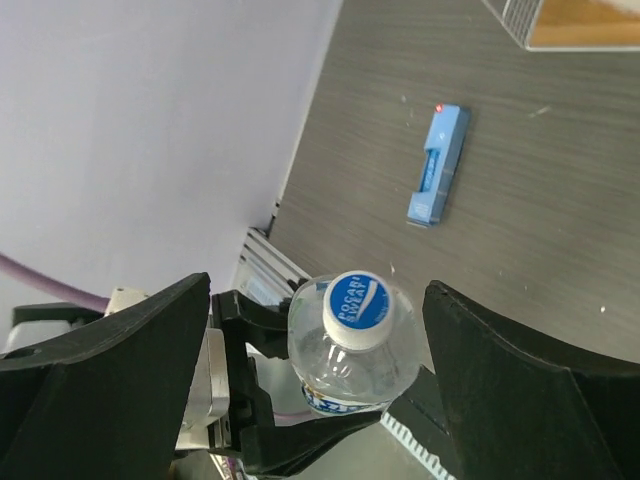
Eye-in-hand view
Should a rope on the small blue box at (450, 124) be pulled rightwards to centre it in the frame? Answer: No
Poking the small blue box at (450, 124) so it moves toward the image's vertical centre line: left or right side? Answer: Right
